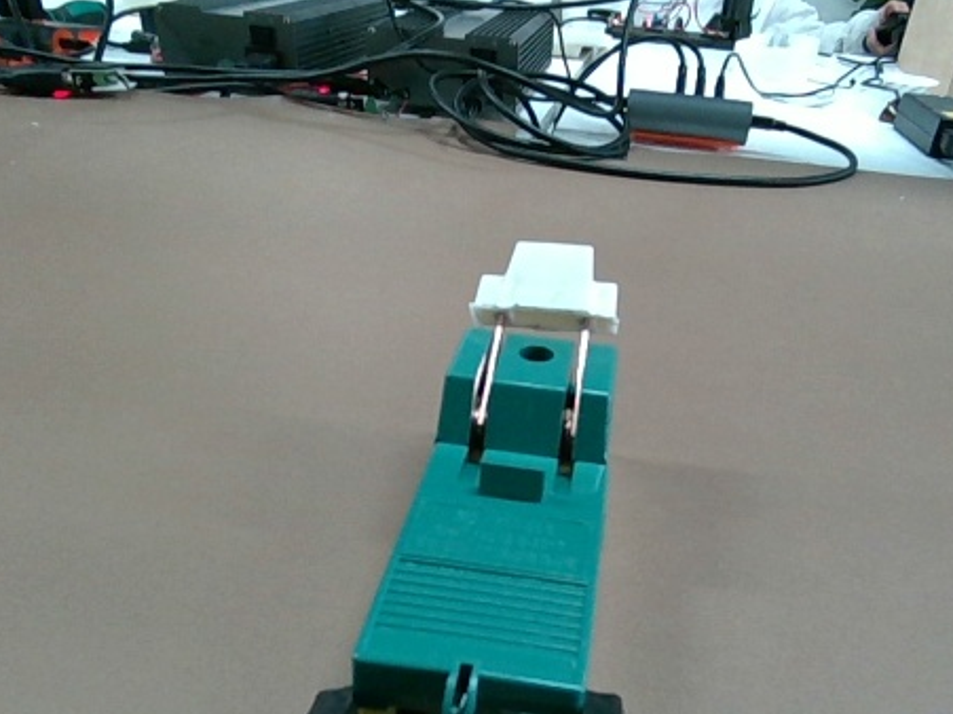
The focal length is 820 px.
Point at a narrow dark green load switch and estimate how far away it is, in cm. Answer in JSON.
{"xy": [474, 643], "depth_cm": 15.1}
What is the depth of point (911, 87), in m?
0.870
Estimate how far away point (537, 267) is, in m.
0.225
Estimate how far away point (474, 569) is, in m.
0.166
